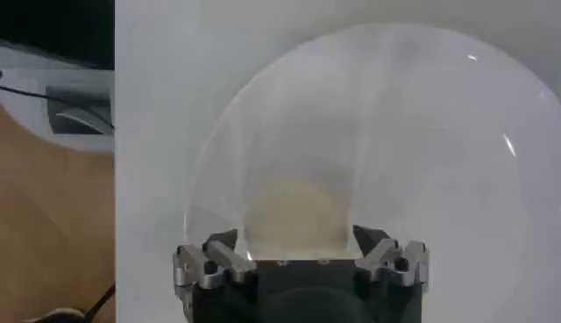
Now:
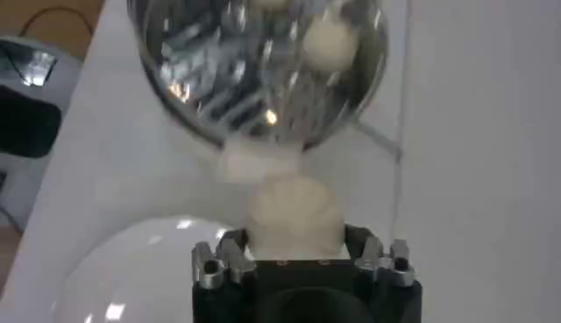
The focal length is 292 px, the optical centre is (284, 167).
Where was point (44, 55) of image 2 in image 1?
out of view
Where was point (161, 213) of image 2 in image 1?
[333, 28]
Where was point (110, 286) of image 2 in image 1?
[278, 167]
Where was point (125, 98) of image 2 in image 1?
out of view
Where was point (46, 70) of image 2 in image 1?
out of view
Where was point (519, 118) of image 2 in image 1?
out of view
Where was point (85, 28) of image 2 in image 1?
out of view
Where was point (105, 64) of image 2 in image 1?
out of view
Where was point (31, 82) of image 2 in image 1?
out of view
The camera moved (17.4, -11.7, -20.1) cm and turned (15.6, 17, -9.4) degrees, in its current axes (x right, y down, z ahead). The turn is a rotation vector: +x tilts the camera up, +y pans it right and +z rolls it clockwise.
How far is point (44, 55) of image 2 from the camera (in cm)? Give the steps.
Same point in image 1: out of view, so can't triangulate
Depth ≈ 94.0 cm
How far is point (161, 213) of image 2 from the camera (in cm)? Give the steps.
Same point in image 1: (333, 28)
Lens distortion: small
Without the rotation = (333, 28) rotated by (-15.6, -17, 9.4) degrees = (259, 120)
Shift in x = 259 − 161 = 98 px
Pixels from centre = 259 − 284 = -25 px
Depth = (focal length × move right − pixels from centre × move ahead) ÷ shift = (292 × 17.4 − (-25) × (-20.1)) ÷ 98 = (5080.8 − 502.5) ÷ 98 = 4578.3 ÷ 98 = 46.7 cm
